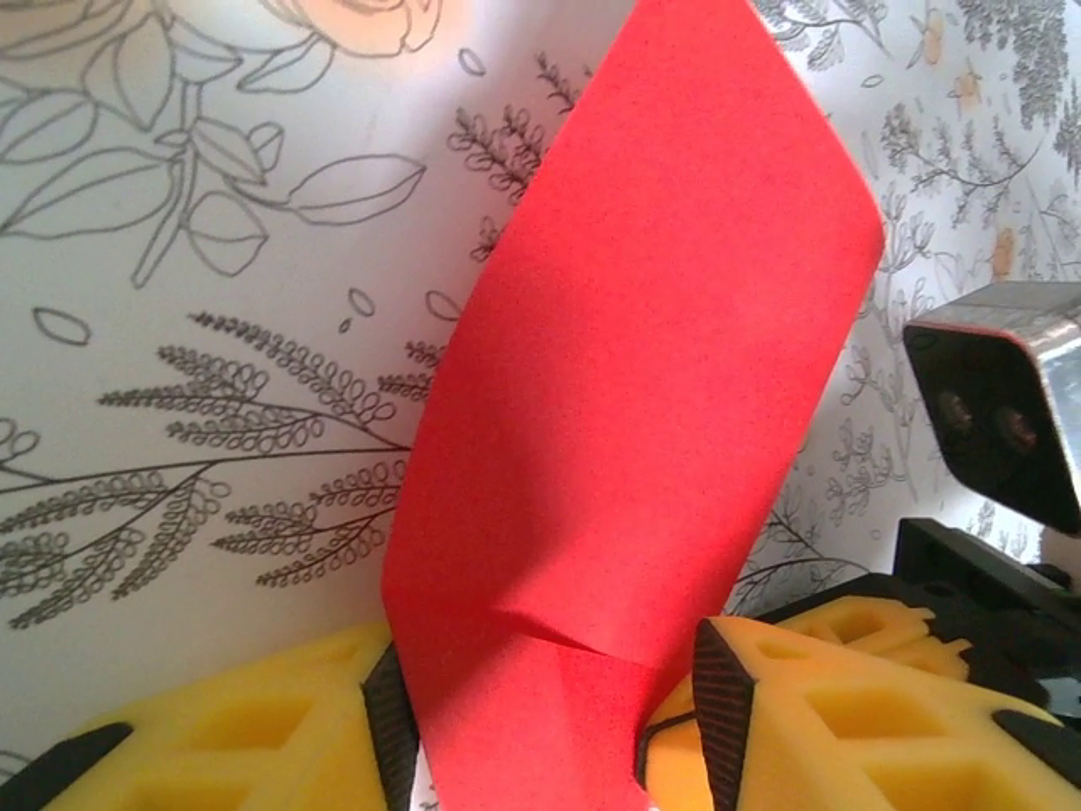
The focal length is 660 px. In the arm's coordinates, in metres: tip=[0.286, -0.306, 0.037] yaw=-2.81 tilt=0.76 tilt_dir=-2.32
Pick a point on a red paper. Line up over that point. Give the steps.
Red paper: pixel (639, 359)
Spot straight below the gripper: (508, 619)
Gap right in the image ≈ 0.024 m
Gap up in the image ≈ 0.040 m
Image right, in the arm's axes = (cos(yaw), sin(yaw)) = (cos(-2.81), sin(-2.81)) = (-0.946, -0.326)
Image up, in the arm's axes = (-sin(yaw), cos(yaw)) = (0.326, -0.946)
Move = gap right * image right + gap up * image up = 0.024 * (-0.946, -0.326) + 0.040 * (0.326, -0.946) = (-0.010, -0.046) m
New position = tip + move = (0.286, -0.306) + (-0.010, -0.046) = (0.276, -0.352) m
Length of the move = sqrt((-0.010)^2 + (-0.046)^2) = 0.047 m
Lined up to begin with (within 0.02 m)? 0.047 >= 0.02, so no
